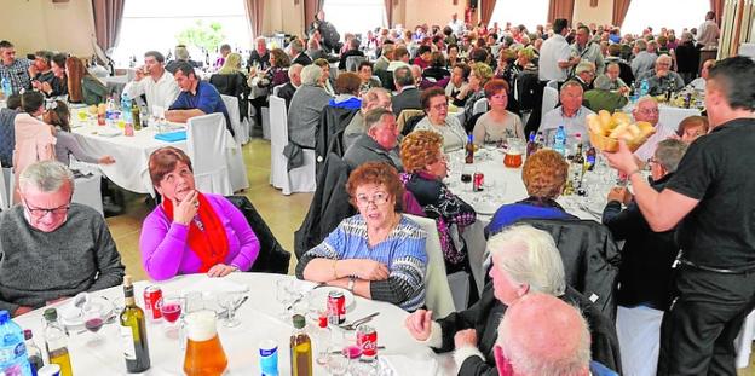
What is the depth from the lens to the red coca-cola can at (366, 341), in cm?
182.0
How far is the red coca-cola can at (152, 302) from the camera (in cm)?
213.1
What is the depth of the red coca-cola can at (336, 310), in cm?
209.4
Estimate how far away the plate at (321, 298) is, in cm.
224.6
